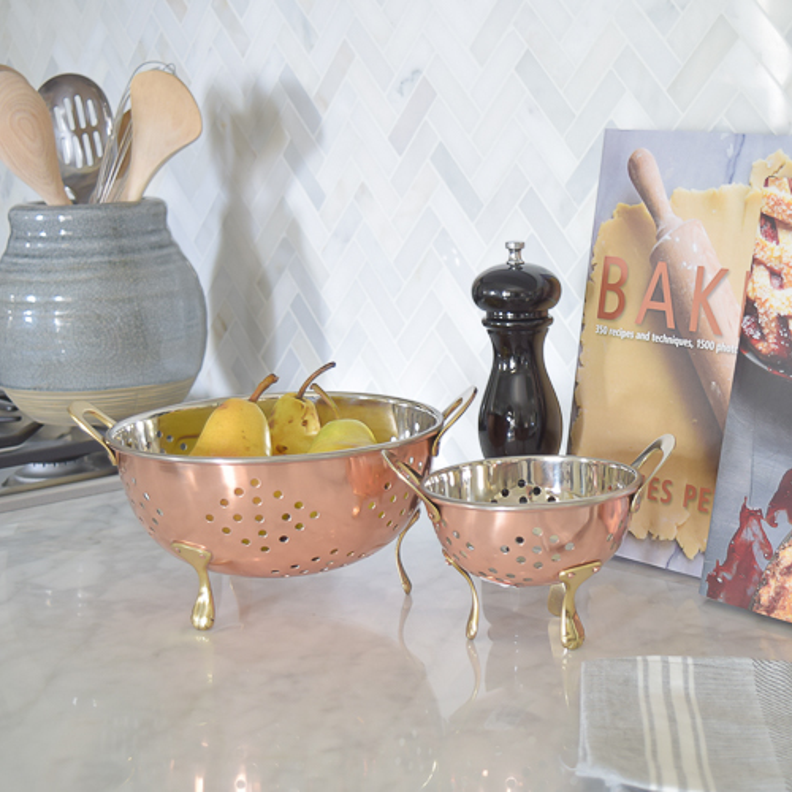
I'm curious how wide the gray glazed pottery jar at (94, 311) is.
Answer: 172 mm
Do you think the gray glazed pottery jar at (94, 311) or the wooden pepper grinder at (518, 358) is closer to the camera?
Answer: the wooden pepper grinder
Looking at this picture, how long is the wooden pepper grinder at (518, 358)?
Answer: 133 mm
Report the depth value at the large copper colander at (271, 490).
Answer: 781 mm
